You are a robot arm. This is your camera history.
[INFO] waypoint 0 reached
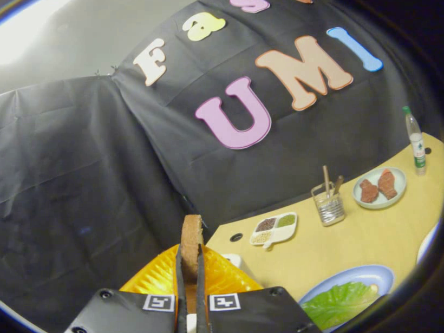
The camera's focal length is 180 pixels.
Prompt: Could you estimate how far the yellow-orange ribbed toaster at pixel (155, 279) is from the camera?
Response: 3.0 in

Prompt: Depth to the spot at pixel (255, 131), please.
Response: 32.3 in

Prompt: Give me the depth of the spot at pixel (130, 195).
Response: 29.9 in

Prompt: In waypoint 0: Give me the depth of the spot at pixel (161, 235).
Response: 30.8 in

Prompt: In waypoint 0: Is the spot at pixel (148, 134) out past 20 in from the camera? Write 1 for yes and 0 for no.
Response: 1

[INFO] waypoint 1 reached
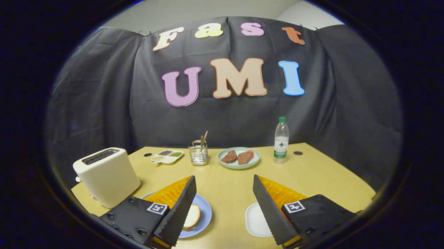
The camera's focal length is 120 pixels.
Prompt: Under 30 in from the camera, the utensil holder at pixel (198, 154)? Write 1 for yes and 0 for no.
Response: 1

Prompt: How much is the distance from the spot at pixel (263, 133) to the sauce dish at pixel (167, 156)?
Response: 26.4 in

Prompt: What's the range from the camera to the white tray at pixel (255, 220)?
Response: 7.8 in

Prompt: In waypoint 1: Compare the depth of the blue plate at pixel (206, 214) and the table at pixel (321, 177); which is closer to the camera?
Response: The blue plate

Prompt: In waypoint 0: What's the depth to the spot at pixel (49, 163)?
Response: 19.2 in

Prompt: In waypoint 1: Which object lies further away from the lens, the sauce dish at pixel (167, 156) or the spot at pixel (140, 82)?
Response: The spot at pixel (140, 82)

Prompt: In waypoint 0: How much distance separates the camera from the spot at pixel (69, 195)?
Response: 20.4 in

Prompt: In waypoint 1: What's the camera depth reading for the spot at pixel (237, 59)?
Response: 31.2 in

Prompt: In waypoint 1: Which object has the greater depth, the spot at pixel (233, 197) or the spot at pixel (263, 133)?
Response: The spot at pixel (263, 133)

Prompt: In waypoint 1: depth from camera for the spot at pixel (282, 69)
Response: 30.1 in

